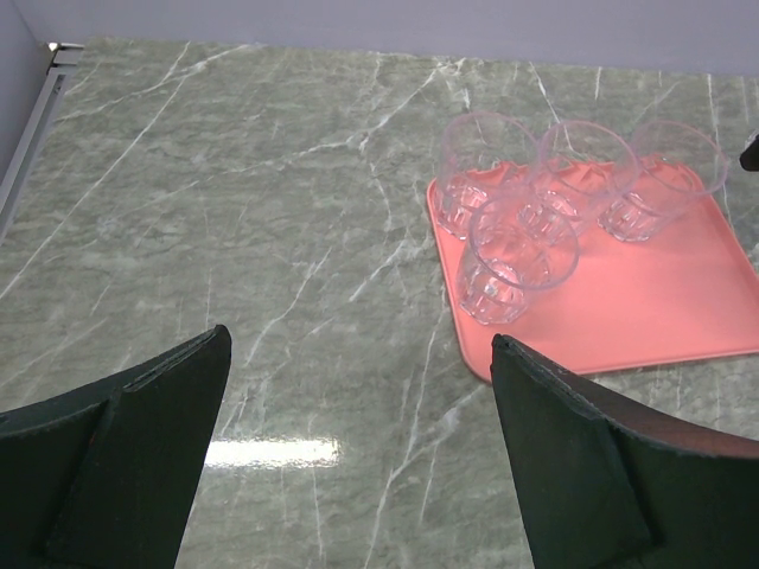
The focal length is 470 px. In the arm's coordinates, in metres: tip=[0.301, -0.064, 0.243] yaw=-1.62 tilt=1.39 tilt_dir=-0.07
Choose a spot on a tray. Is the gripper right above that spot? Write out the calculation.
Tray: pixel (664, 308)
Where the gripper would land: (339, 459)
Gap right in the picture ≈ 0.296 m
Gap up in the picture ≈ 0.138 m
Picture right, in the arm's axes = (cos(yaw), sin(yaw)) = (cos(-1.62), sin(-1.62)) = (-0.049, -0.999)
Picture up, in the arm's axes = (-sin(yaw), cos(yaw)) = (0.999, -0.049)
Move = gap right * picture right + gap up * picture up = 0.296 * (-0.049, -0.999) + 0.138 * (0.999, -0.049) = (0.123, -0.302) m
Target = tip + move = (0.301, -0.064) + (0.123, -0.302) = (0.424, -0.366) m
Length of the move = sqrt(0.123^2 + (-0.302)^2) = 0.326 m
Lined up (within 0.02 m)? 0.326 >= 0.02, so no
